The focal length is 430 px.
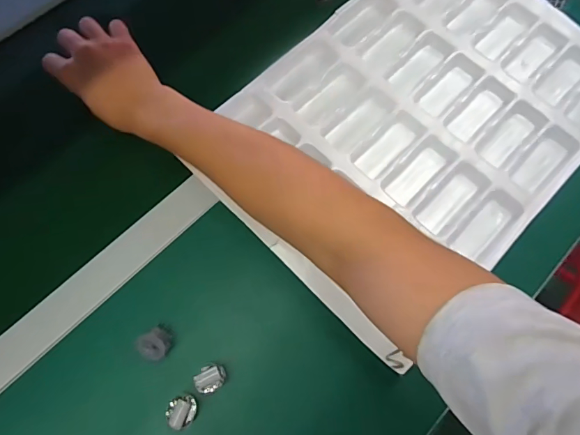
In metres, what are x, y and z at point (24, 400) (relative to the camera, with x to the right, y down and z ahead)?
(-0.241, 0.166, 0.373)

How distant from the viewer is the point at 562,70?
20.85 inches

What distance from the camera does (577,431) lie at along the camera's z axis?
19.3 cm

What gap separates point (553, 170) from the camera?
0.483m

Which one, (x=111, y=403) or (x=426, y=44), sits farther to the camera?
(x=426, y=44)

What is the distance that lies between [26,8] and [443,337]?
69.5 cm

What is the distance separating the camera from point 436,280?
0.264 meters

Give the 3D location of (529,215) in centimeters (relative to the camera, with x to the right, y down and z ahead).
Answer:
(24.4, -0.3, 45.2)

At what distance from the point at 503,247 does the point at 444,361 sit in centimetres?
24.3

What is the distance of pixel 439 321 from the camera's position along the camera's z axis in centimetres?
24.4

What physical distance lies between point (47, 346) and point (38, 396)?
43 millimetres

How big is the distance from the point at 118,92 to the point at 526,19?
482 mm

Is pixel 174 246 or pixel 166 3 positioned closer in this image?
pixel 174 246

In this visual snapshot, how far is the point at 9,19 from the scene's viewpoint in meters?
0.585

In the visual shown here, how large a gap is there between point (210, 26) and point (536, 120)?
720 mm

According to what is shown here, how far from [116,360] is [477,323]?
32.0 cm

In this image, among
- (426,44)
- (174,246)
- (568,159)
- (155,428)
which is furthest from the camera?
(426,44)

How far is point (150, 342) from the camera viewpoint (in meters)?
0.377

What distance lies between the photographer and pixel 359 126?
1.638 ft

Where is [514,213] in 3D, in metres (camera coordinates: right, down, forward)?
(0.237, -0.004, 0.468)

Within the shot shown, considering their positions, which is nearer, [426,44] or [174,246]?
[174,246]

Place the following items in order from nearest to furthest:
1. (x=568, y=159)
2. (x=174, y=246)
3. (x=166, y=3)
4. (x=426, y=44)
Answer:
1. (x=174, y=246)
2. (x=568, y=159)
3. (x=426, y=44)
4. (x=166, y=3)

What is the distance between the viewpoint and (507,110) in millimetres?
500
